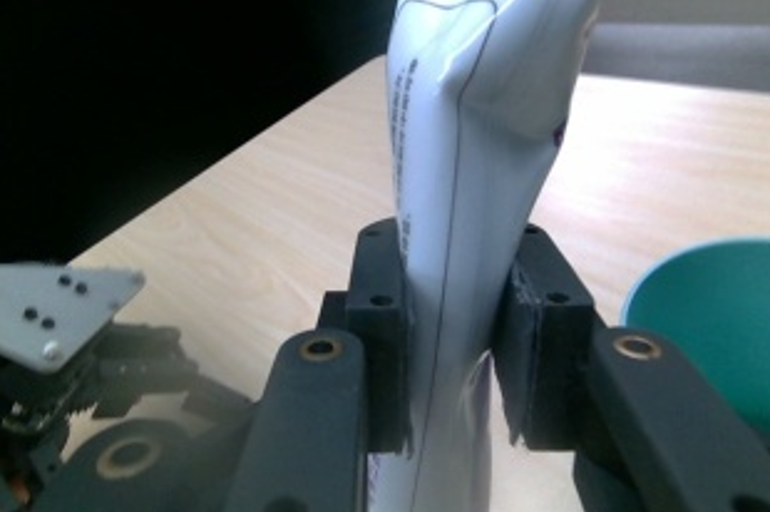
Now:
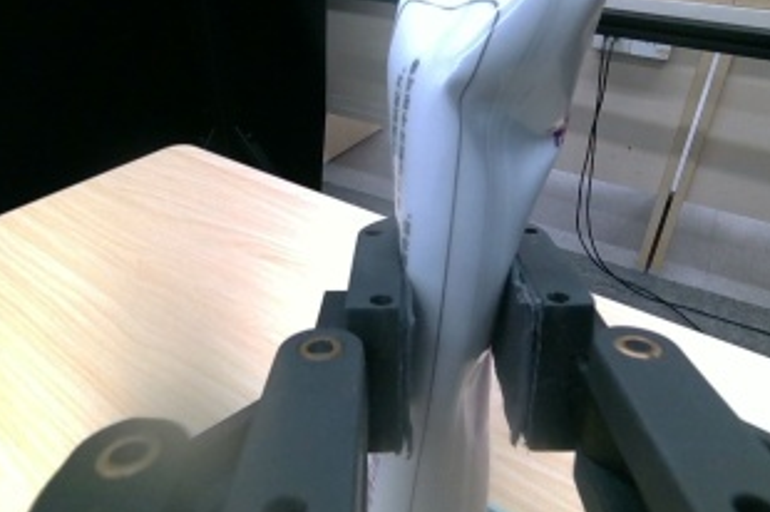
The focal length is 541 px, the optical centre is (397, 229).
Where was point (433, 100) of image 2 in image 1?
moved
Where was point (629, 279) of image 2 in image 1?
out of view
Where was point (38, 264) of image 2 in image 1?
[295, 168]
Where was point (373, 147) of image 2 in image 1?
hidden
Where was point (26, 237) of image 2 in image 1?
[279, 150]
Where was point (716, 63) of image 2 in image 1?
out of view
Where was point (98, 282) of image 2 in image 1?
[346, 173]
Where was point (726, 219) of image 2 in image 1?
out of view
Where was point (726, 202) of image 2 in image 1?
out of view
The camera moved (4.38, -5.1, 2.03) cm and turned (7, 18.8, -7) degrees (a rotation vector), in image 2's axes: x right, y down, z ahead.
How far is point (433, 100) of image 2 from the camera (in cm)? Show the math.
Same point in image 1: it moved, so can't triangulate
Depth by eye ≈ 7.4 cm
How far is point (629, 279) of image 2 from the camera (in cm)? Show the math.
Same point in image 1: out of view, so can't triangulate
Depth by eye ≈ 160.5 cm
